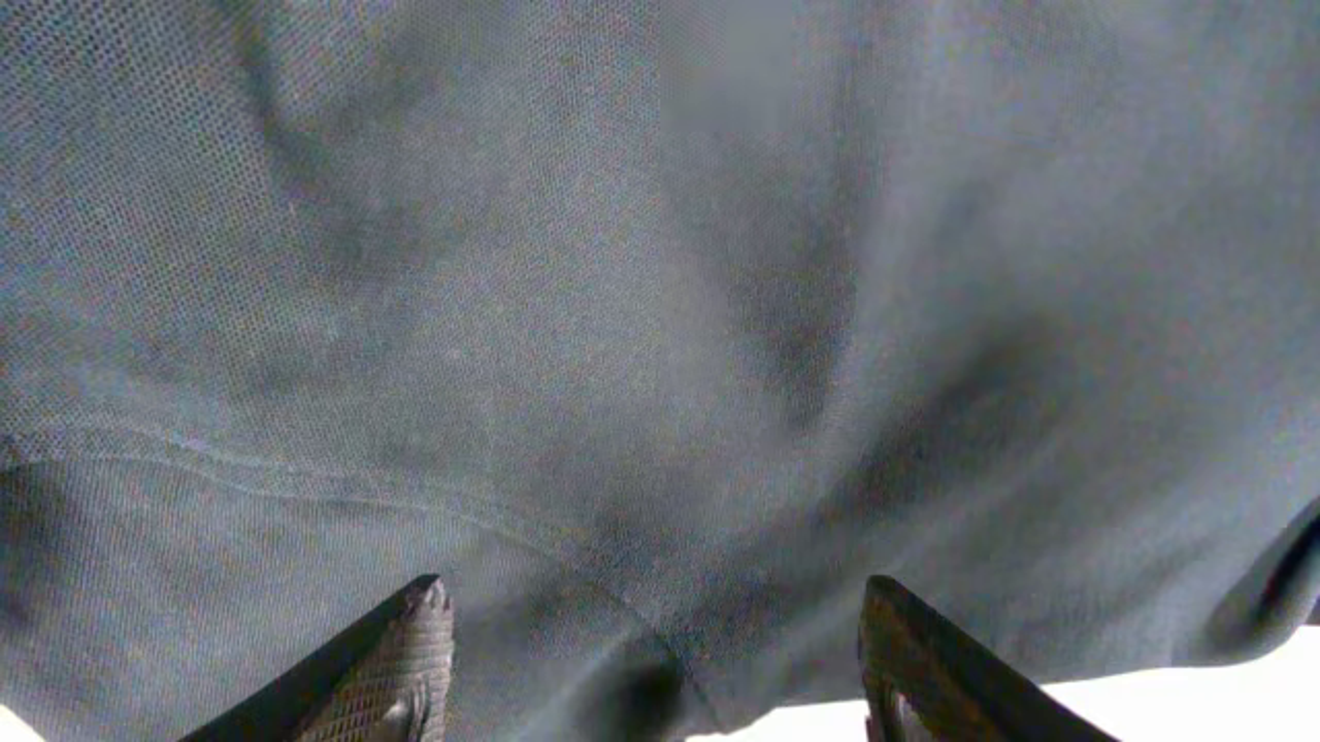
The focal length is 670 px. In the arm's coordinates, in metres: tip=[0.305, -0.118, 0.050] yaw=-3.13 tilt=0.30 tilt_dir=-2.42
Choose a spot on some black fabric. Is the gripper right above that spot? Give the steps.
Black fabric: pixel (652, 316)
Going straight down, the gripper lands at: (596, 449)
Error right in the image ≈ 0.012 m
Error up in the image ≈ 0.031 m
Image right, in the arm's axes = (cos(yaw), sin(yaw)) = (cos(-3.13), sin(-3.13)) = (-1.000, -0.012)
Image up, in the arm's axes = (-sin(yaw), cos(yaw)) = (0.012, -1.000)
Move = error right × image right + error up × image up = 0.012 × (-1.000, -0.012) + 0.031 × (0.012, -1.000) = (-0.012, -0.031) m
New position = tip + move = (0.305, -0.118) + (-0.012, -0.031) = (0.293, -0.149) m
Length of the move = √((-0.012)² + (-0.031)²) = 0.033 m
Lined up (within 0.02 m)? 0.033 ≥ 0.02, so no
